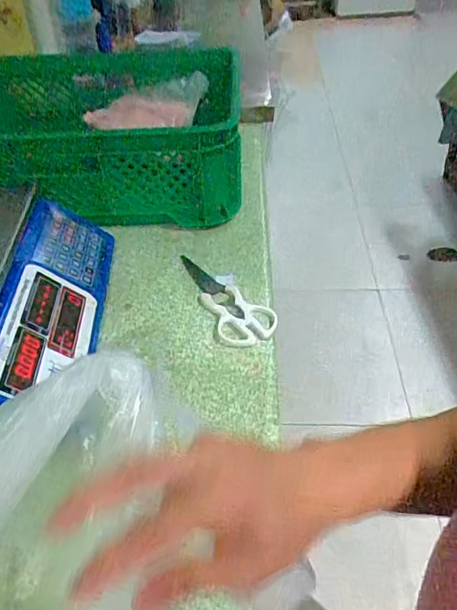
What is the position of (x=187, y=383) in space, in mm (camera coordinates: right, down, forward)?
(-47, 88, 554)

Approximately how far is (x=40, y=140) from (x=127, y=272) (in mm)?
243

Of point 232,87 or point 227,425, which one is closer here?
point 227,425

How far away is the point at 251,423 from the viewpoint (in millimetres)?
515

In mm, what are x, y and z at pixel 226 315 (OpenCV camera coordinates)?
(-2, 13, 619)

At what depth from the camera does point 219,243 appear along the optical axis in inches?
28.57

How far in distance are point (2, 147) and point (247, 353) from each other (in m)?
0.478

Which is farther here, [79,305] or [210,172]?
[210,172]

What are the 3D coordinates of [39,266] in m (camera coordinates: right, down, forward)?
(-0.222, -0.046, 0.578)

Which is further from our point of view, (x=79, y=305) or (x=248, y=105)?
(x=248, y=105)

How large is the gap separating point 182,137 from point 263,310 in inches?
10.14

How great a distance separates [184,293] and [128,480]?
44.3 centimetres

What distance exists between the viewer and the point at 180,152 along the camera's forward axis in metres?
0.685

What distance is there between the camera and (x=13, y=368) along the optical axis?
1.574 ft

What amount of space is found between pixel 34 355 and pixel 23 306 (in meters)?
0.060

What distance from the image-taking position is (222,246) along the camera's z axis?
0.720m

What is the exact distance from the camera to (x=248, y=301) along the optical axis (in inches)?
25.27

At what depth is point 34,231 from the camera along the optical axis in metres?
0.600

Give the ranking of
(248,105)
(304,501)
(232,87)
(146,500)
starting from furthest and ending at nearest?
(248,105) → (232,87) → (304,501) → (146,500)

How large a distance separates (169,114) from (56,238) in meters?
0.382

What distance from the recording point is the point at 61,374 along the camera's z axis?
512 millimetres

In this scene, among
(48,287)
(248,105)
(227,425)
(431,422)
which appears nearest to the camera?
(431,422)

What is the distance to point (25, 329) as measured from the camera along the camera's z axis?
0.512m
